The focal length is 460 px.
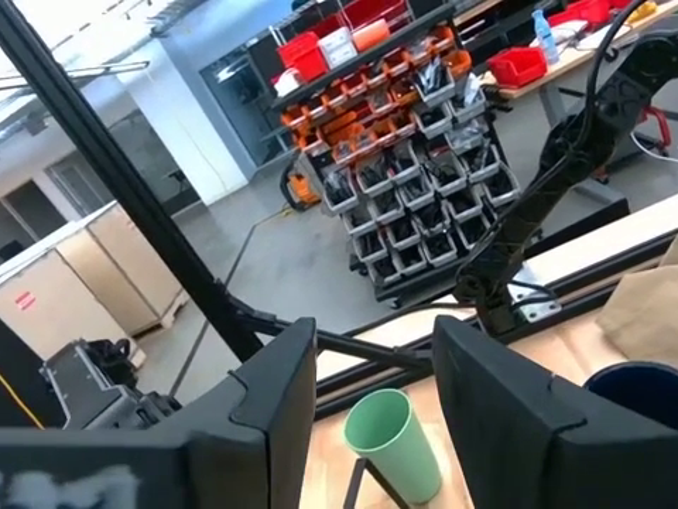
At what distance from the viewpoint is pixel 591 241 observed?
0.782m

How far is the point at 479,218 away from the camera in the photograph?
2280 mm

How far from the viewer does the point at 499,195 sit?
2260 mm

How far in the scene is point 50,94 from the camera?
20.78 inches

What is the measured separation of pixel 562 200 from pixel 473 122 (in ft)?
2.650

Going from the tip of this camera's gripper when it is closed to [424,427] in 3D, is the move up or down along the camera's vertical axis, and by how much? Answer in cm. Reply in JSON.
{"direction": "down", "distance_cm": 22.1}

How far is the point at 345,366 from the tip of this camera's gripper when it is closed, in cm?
73.1

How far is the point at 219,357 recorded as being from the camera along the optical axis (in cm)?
307.7

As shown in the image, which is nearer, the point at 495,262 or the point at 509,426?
the point at 509,426

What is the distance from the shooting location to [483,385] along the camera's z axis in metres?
0.078

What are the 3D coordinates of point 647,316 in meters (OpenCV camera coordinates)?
(0.380, 0.076, 0.566)

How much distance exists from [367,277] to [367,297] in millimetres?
230

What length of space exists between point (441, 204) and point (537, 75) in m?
0.695

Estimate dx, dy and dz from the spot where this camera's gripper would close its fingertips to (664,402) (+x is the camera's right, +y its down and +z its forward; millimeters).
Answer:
(307, 124, 335)

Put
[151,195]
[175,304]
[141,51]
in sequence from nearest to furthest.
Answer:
[151,195], [175,304], [141,51]

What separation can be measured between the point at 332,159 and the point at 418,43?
66.7 centimetres

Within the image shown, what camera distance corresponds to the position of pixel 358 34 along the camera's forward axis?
205.8cm

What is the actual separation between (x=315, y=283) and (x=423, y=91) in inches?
62.55

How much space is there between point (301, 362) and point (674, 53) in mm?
404

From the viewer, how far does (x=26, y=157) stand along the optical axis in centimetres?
469.3

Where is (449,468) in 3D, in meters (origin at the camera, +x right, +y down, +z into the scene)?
(0.136, 0.263, 0.561)

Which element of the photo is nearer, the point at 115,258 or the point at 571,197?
the point at 571,197

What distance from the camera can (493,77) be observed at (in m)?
2.328

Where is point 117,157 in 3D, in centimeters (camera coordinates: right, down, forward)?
(-27.8, -12.2, 56.8)

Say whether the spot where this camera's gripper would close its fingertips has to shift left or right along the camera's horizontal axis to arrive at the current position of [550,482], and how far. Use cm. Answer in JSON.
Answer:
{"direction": "right", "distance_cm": 1.9}

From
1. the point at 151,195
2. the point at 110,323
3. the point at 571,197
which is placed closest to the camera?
the point at 151,195

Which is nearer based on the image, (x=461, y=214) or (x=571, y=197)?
(x=461, y=214)
